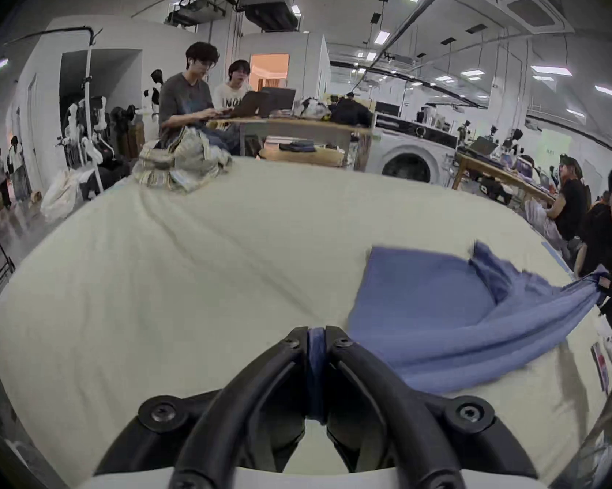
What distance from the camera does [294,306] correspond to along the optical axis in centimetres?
27.3

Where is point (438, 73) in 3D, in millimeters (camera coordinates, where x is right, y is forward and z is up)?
(4394, 4401, 5722)

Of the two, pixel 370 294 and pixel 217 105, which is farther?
pixel 217 105

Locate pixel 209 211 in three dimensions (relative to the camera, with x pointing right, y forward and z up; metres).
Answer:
(-0.228, 0.453, 0.077)

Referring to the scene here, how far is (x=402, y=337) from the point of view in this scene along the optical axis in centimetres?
21.4

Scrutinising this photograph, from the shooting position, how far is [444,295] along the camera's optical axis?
29.4 centimetres

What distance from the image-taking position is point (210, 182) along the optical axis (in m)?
0.593

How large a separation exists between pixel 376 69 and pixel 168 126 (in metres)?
7.219

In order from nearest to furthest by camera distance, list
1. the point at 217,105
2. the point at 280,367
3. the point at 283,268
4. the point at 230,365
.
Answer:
the point at 280,367 < the point at 230,365 < the point at 283,268 < the point at 217,105

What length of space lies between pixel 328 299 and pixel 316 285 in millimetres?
30

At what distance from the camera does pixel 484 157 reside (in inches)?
40.16

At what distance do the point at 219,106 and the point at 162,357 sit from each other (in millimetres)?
1956

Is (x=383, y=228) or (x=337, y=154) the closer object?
(x=383, y=228)

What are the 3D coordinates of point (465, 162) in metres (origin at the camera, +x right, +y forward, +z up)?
(1.069, 1.060, 0.544)

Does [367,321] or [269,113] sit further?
[269,113]

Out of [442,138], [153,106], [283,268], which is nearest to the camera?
[283,268]

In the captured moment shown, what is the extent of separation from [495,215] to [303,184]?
87.2cm

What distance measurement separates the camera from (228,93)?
1.468 meters

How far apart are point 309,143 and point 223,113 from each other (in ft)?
2.880

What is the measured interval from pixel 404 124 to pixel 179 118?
1.428 meters

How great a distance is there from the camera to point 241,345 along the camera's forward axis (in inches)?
8.66

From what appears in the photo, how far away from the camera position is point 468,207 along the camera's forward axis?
2.281ft

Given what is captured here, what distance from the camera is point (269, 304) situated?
10.70 inches
